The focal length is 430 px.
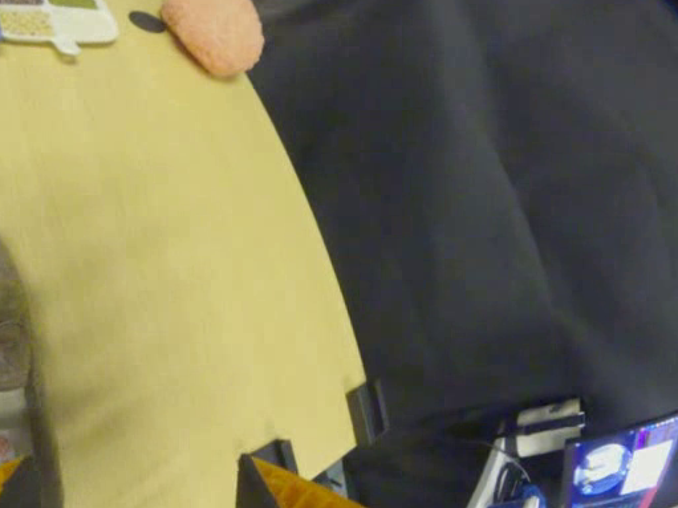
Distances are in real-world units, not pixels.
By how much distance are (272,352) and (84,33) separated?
1.484 feet

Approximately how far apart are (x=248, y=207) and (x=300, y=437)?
0.923 feet

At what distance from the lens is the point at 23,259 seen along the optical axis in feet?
0.816

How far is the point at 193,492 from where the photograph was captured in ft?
0.933

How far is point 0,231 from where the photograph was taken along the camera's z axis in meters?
0.243

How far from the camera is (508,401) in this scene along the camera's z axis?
979mm

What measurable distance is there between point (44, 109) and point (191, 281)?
23.5cm

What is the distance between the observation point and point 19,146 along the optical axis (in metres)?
0.282

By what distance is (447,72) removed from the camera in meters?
0.880

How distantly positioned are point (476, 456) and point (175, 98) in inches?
44.51

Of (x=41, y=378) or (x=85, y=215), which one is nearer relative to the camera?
(x=41, y=378)

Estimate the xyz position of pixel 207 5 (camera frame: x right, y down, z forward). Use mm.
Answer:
(-124, -374, 465)

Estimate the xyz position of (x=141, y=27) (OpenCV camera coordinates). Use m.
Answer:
(-0.225, -0.371, 0.483)

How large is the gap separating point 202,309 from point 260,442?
151mm

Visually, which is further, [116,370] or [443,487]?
[443,487]

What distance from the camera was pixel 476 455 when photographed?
3.334ft

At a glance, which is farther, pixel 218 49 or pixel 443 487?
pixel 443 487

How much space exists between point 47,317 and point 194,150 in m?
0.272

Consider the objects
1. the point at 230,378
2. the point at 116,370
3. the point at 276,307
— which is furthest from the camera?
the point at 276,307

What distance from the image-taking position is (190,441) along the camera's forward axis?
0.300 metres

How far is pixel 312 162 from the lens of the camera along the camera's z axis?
1.104m

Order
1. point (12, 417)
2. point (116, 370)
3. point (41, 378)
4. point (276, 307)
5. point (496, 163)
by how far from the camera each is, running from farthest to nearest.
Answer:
point (496, 163)
point (276, 307)
point (116, 370)
point (41, 378)
point (12, 417)

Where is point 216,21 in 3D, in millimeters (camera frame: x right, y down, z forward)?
(-115, -341, 468)
